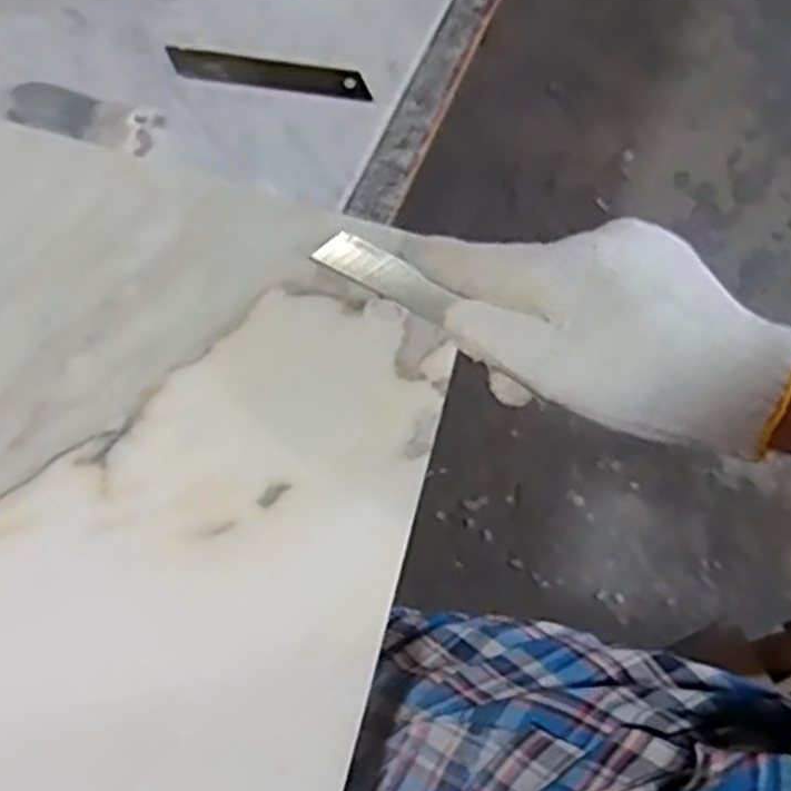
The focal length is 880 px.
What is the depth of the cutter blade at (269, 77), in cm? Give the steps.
Endpoints: (169, 61), (367, 86)
Physical size ≈ 9.7 cm
Size in the image = √((367 - 169)² + (86 - 61)²) = 200 px
Depth = focal length × physical size / size in the image = 880 × 9.7 / 200 = 42.7 cm
